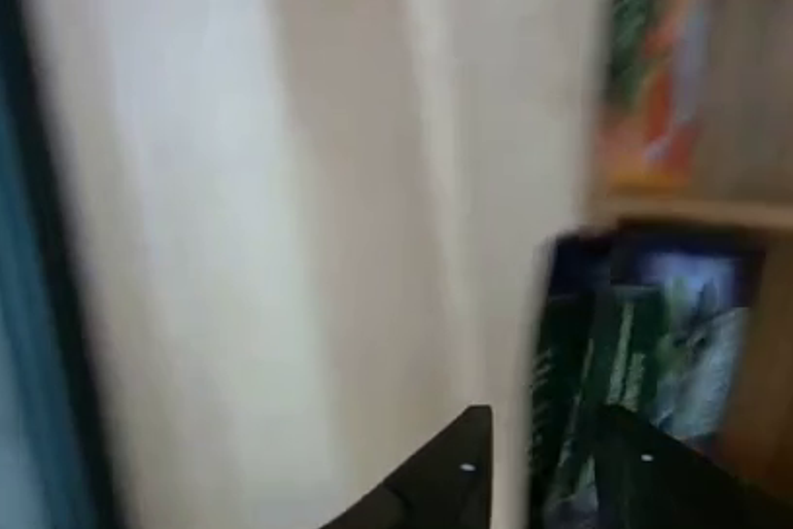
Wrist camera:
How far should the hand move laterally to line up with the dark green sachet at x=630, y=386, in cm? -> right by 1.8cm
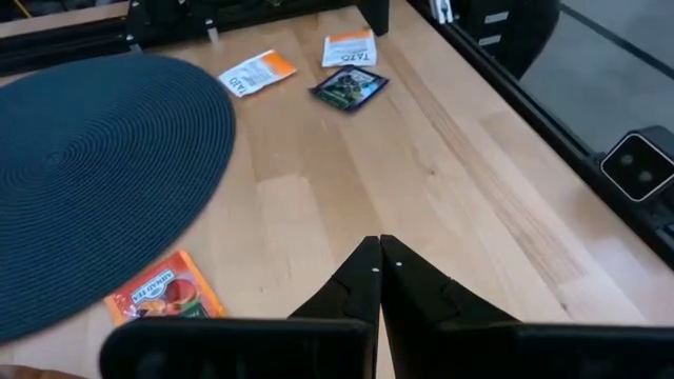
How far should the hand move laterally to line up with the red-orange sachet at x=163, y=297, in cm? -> left by 14.1cm
